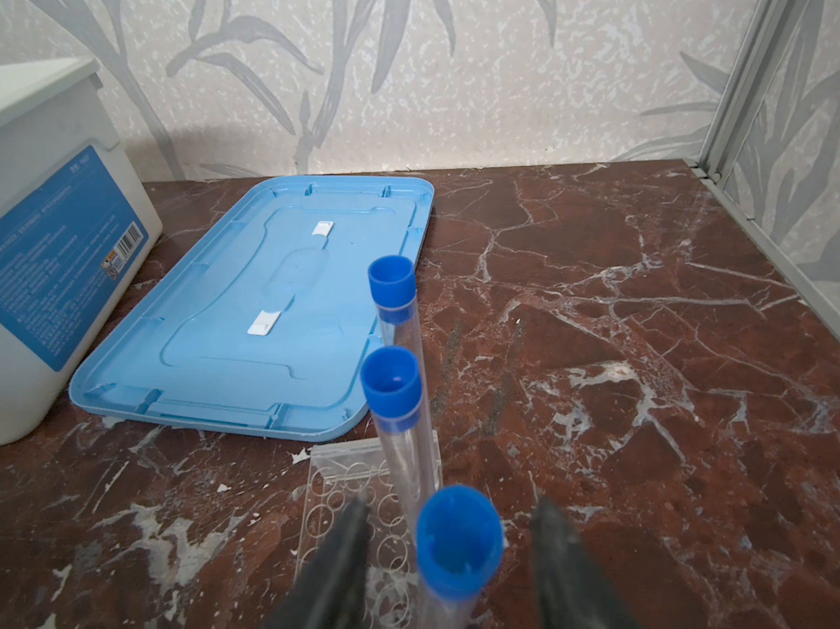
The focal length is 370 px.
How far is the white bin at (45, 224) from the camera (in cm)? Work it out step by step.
Actual size ≈ 31.1 cm
Edges: (45, 61), (45, 413)
Apparent size = 413 − 61 = 352 px
Distance from the camera = focal length × actual size / apparent size = 370 × 31.1 / 352 = 32.7 cm
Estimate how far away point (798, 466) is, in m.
0.232
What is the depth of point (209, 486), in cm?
24.7
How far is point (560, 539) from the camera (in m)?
0.076
